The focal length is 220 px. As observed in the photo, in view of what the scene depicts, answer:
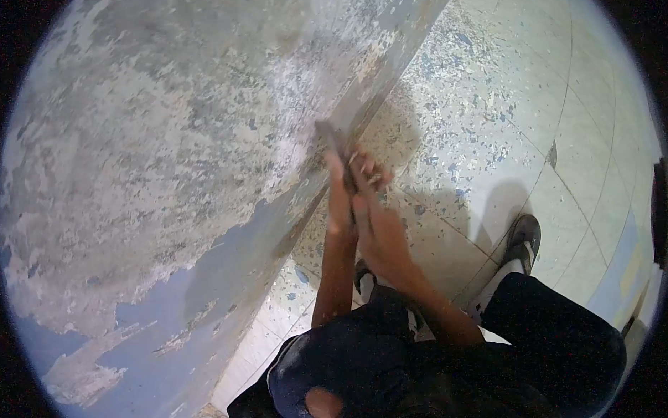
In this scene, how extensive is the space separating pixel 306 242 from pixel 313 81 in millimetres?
421

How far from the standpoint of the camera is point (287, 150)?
0.799 ft

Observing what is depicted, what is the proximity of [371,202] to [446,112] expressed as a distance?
12.76 inches

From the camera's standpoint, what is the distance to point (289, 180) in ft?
0.99

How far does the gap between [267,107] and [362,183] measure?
16.2 cm

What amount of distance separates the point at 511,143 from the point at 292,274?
66.4 centimetres

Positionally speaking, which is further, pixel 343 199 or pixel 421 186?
pixel 421 186

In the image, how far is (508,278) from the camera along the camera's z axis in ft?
1.14

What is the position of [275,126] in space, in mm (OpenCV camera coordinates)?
(-55, -78, 192)

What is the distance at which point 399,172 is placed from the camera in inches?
18.42

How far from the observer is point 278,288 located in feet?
1.99

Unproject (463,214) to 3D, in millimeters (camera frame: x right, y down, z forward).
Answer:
(297, 11, 443)

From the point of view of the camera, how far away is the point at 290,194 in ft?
1.11

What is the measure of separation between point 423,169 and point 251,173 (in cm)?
37.7

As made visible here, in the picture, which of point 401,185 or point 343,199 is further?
point 401,185

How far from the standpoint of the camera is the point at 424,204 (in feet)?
1.52

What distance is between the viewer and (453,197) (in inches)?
17.38

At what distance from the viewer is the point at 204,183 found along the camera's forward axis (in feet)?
0.49

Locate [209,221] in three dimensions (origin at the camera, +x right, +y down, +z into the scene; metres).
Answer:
(-0.117, 0.011, 0.182)

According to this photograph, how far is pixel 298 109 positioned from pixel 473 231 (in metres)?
0.46
